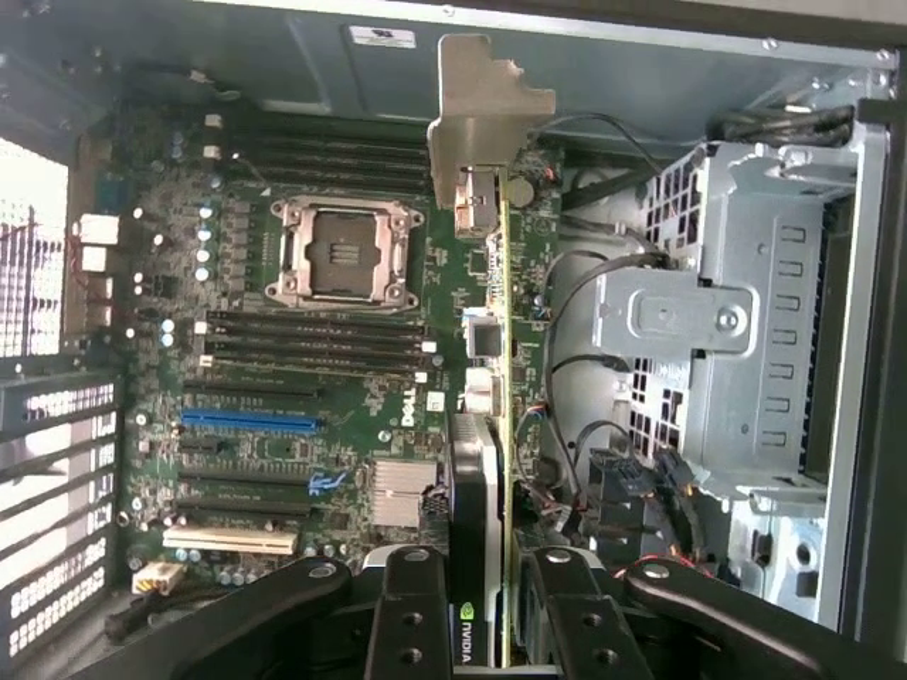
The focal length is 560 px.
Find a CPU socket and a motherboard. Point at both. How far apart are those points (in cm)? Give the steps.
CPU socket: at (345, 247), depth ≈ 37.5 cm
Motherboard: at (303, 315), depth ≈ 37.5 cm
Difference in the image plane ≈ 5.3 cm
Depth difference = 37.5 - 37.5 = 0.0 cm
Distance = sqrt(difference in the image plane^2 + depth difference^2) = sqrt(5.3^2 + 0.0^2) = 5.3 cm
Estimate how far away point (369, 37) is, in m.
0.266
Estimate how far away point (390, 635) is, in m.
0.078
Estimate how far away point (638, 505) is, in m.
0.313
